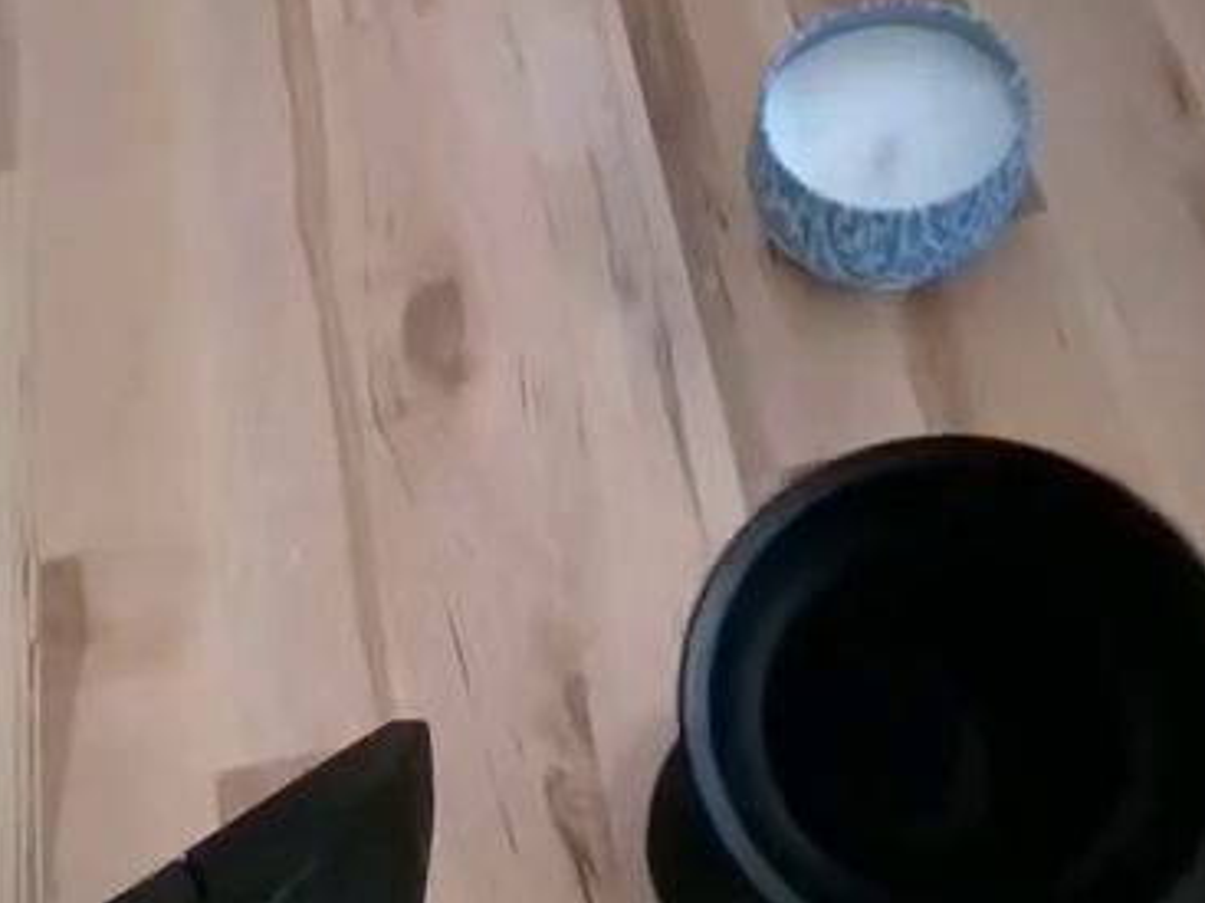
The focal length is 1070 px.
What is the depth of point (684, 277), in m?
0.27
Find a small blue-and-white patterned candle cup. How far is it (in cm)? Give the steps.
Position in the image: (891, 132)
Edges: (750, 144), (1029, 144)
Span in the image = 1029 - 750 = 279 px
Physical span: about 6.0 cm
Depth = focal length * physical span / span in the image = 1070 * 6.0 / 279 = 23.0 cm
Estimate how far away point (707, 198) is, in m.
0.28
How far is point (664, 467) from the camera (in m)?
0.26
